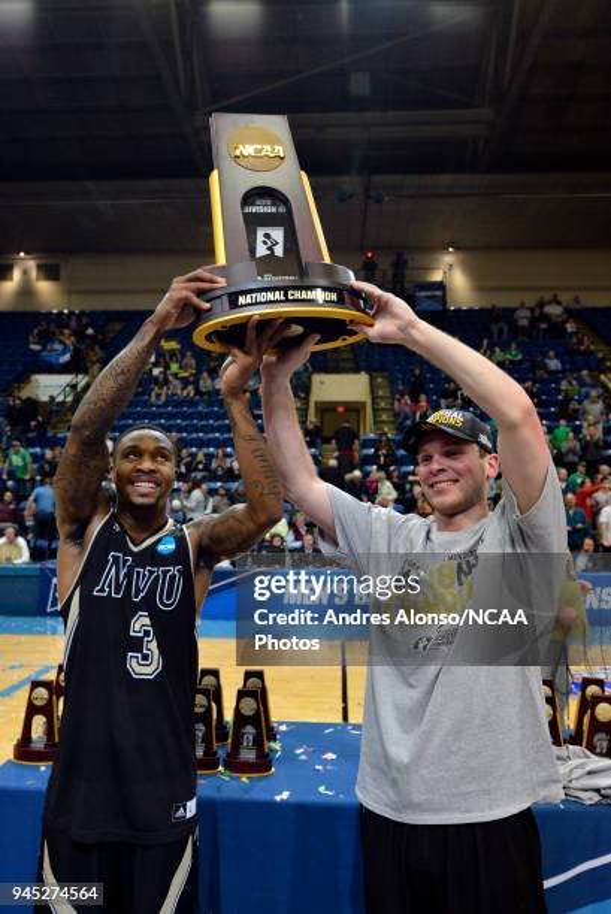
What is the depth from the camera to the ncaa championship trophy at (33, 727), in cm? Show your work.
Edges: (49, 679), (31, 764)
Physical size across the view ≈ 33.8 cm
Apparent size = √((49 − 31)² + (764 − 679)²) = 87 px
Focal length ≈ 730 px
Depth = focal length × physical size / apparent size = 730 × 33.8 / 87 = 283.6 cm
